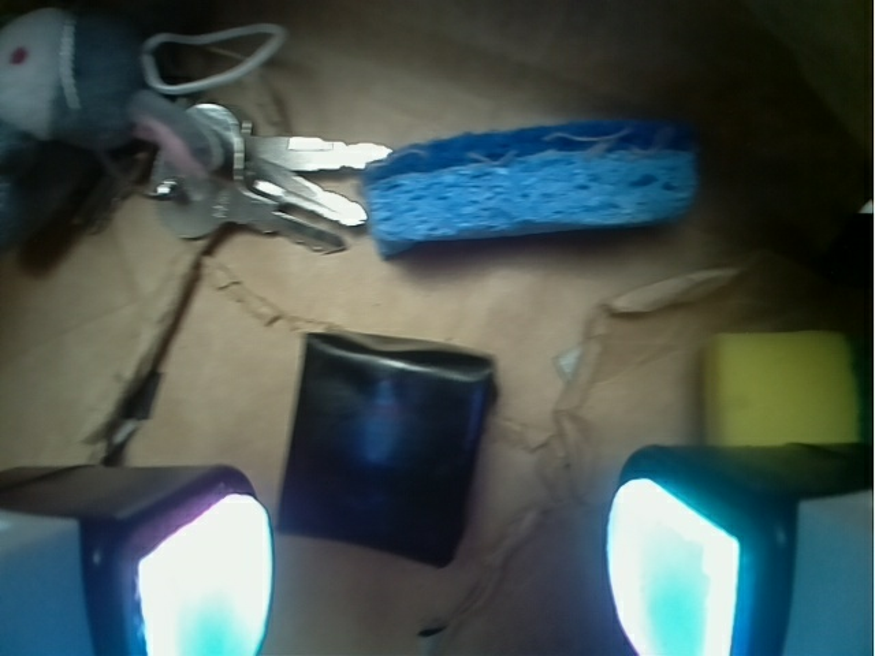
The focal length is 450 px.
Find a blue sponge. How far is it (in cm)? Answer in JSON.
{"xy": [533, 186], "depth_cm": 8.8}
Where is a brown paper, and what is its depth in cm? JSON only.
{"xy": [547, 343], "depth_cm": 11.2}
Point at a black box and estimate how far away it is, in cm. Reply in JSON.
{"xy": [387, 447], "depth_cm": 9.2}
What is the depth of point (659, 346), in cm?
10.5
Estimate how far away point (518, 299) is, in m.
0.113
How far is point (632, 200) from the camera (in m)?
0.087
